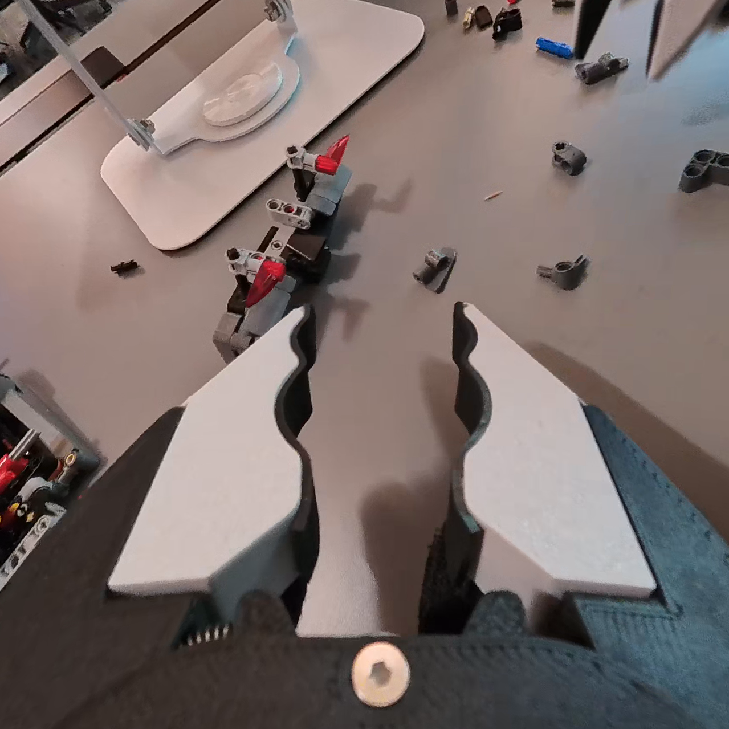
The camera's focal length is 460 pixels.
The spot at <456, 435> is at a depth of 168mm.
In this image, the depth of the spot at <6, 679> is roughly 55mm.
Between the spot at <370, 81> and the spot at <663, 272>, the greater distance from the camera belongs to the spot at <370, 81>.
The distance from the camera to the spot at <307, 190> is 227mm.
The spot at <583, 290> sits 174mm from the camera.
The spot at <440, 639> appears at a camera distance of 52mm.
